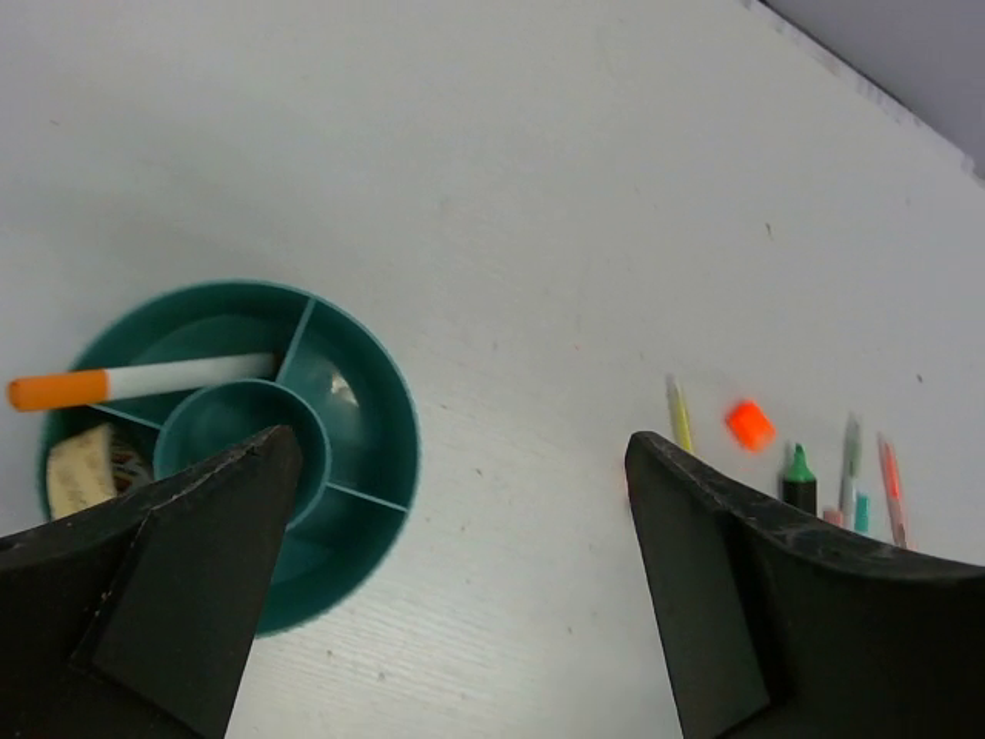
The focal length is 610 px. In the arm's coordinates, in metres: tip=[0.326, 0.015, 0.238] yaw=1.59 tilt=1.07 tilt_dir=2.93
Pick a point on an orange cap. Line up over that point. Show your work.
Orange cap: at (62, 390)
Going straight down, the gripper lands at: (342, 451)
Error right in the image ≈ -0.113 m
Error up in the image ≈ 0.020 m
Image right, in the arm's axes = (cos(yaw), sin(yaw)) = (cos(1.59), sin(1.59)) = (-0.019, 1.000)
Image up, in the arm's axes = (-sin(yaw), cos(yaw)) = (-1.000, -0.019)
Move = error right × image right + error up × image up = -0.113 × (-0.019, 1.000) + 0.020 × (-1.000, -0.019) = (-0.018, -0.113) m
New position = tip + move = (0.326, 0.015) + (-0.018, -0.113) = (0.308, -0.098) m
Length of the move = √((-0.018)² + (-0.113)²) = 0.114 m
Already lined up (within 0.02 m)? 0.114 ≥ 0.02, so no
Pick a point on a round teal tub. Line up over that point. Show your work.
Round teal tub: at (402, 425)
Going straight down, the gripper lands at: (342, 451)
Error right in the image ≈ 0.020 m
Error up in the image ≈ 0.012 m
Image right, in the arm's axes = (cos(yaw), sin(yaw)) = (cos(1.59), sin(1.59)) = (-0.019, 1.000)
Image up, in the arm's axes = (-sin(yaw), cos(yaw)) = (-1.000, -0.019)
Move = error right × image right + error up × image up = 0.020 × (-0.019, 1.000) + 0.012 × (-1.000, -0.019) = (-0.012, 0.020) m
New position = tip + move = (0.326, 0.015) + (-0.012, 0.020) = (0.314, 0.035) m
Length of the move = √((-0.012)² + 0.020²) = 0.023 m
Already lined up (within 0.02 m)? 0.023 ≥ 0.02, so no
